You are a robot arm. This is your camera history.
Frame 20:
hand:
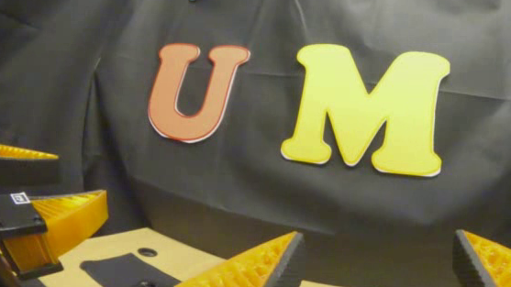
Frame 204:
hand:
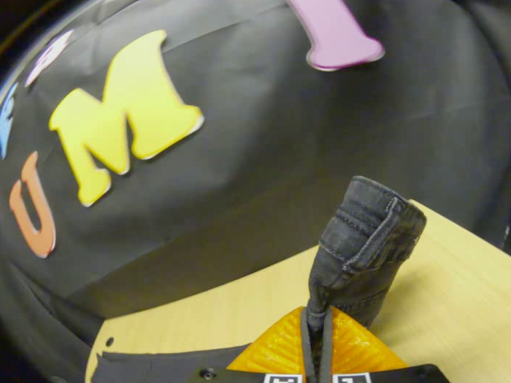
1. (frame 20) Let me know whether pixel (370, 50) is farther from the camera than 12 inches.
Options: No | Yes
Yes
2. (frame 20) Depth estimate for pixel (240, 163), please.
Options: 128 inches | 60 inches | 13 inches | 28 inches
28 inches
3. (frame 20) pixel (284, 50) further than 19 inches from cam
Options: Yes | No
Yes
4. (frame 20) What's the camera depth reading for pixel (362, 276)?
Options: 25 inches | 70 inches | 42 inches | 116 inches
25 inches
